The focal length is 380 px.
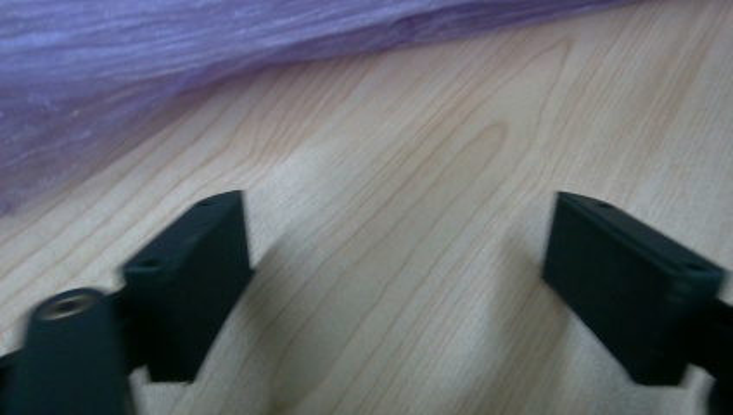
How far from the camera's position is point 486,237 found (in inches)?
4.15

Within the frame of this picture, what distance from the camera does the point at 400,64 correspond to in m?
0.134

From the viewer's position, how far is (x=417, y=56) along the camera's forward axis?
135 mm

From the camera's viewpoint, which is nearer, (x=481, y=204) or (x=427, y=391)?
(x=427, y=391)

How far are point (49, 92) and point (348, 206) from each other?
4.58 inches

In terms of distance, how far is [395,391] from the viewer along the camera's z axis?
0.089m

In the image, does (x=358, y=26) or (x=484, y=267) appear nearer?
(x=484, y=267)

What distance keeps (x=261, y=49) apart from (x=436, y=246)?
9.7 centimetres

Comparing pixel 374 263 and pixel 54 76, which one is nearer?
pixel 374 263

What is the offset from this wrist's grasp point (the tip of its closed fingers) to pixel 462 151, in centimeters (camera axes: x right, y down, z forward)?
(2.1, -2.5, 0.4)

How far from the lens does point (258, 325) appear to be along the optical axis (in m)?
0.097

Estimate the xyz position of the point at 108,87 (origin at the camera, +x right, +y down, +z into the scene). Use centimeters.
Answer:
(-9.2, -4.3, 13.2)

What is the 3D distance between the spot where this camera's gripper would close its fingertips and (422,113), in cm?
4.1

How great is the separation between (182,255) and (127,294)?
0.010 m

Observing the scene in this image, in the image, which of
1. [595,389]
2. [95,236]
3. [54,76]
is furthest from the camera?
[54,76]

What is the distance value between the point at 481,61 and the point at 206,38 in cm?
10.2

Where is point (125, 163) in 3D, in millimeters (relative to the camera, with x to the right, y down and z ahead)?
(-77, -14, 120)

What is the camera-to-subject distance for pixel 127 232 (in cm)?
10.9

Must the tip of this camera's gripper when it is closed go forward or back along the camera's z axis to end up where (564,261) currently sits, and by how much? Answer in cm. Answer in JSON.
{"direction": "back", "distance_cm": 3.1}

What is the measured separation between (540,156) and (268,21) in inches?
4.31

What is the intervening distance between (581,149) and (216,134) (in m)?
0.117

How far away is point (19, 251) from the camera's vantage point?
10.7 centimetres

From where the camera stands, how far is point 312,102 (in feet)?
0.419

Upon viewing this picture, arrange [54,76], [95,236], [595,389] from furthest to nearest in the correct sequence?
[54,76] > [95,236] > [595,389]

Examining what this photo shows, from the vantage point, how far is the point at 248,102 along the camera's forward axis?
12.8cm

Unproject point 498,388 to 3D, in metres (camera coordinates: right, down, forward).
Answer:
(0.032, 0.043, 0.089)

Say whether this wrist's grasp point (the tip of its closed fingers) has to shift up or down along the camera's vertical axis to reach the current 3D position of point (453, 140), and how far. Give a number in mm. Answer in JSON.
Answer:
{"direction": "up", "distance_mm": 29}
